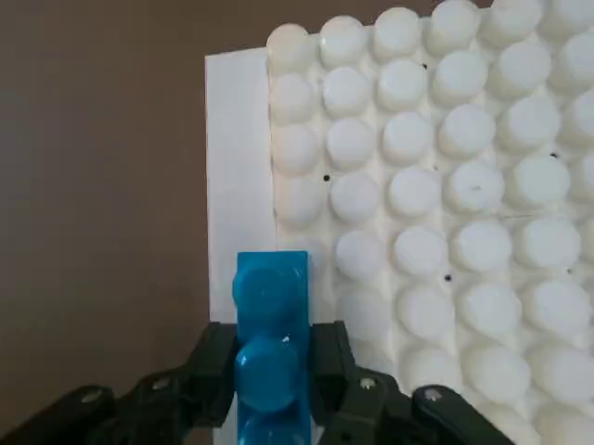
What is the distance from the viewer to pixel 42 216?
10.09 inches

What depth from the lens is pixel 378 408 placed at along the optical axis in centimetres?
8.9

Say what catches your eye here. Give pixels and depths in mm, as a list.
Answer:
- white baseplate (435, 185): 189 mm

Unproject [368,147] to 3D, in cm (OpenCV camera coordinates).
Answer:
(3.8, -4.3, 19.8)

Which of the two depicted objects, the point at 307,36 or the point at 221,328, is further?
the point at 307,36

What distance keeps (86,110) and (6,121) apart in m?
0.068

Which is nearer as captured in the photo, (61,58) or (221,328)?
(221,328)

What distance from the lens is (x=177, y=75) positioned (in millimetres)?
252

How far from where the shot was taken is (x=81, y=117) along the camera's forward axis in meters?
0.261

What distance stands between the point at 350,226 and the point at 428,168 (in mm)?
55

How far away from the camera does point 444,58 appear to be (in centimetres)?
19.6

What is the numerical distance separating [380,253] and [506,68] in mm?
120

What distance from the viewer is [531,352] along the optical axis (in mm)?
179

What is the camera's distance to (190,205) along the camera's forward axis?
0.779ft

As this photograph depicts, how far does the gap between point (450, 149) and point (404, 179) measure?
0.104 feet

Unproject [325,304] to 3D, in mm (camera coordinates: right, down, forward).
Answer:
(14, 42, 194)

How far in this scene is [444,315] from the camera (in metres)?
0.179

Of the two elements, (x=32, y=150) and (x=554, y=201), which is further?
(x=32, y=150)
